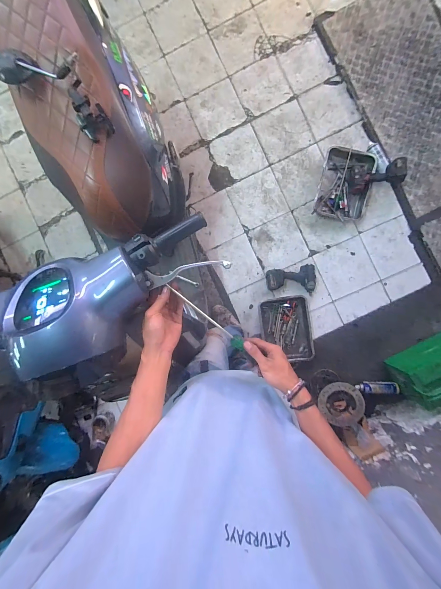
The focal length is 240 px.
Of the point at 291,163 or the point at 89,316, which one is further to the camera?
the point at 291,163

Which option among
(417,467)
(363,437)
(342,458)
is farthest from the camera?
(363,437)

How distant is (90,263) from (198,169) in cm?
126.7

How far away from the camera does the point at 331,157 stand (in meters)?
1.407

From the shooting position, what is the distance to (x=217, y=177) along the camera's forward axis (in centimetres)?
150.9

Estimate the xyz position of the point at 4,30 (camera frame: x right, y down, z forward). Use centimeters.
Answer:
(-61.8, -75.7, 68.9)

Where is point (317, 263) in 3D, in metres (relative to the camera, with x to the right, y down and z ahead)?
(0.590, -0.190, 1.468)

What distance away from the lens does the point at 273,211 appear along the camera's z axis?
1472 mm

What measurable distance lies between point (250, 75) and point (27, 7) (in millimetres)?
1204

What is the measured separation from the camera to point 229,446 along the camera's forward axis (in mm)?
361

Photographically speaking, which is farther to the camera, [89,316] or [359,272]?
[359,272]

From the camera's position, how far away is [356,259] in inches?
56.57

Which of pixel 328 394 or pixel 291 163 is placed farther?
pixel 291 163

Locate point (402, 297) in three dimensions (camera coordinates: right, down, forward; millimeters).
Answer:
(1078, 17, 1424)

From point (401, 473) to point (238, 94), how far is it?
217.4 centimetres

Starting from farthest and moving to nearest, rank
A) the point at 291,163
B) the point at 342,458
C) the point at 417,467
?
1. the point at 291,163
2. the point at 417,467
3. the point at 342,458

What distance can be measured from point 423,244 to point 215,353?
1442 millimetres

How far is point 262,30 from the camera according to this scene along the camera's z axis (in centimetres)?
146.8

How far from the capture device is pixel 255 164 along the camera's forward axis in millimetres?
1477

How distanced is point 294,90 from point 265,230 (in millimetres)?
855

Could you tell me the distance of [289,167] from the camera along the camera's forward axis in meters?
1.458

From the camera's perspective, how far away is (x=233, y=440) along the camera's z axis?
1.232 feet

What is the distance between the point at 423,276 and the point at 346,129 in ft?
3.255
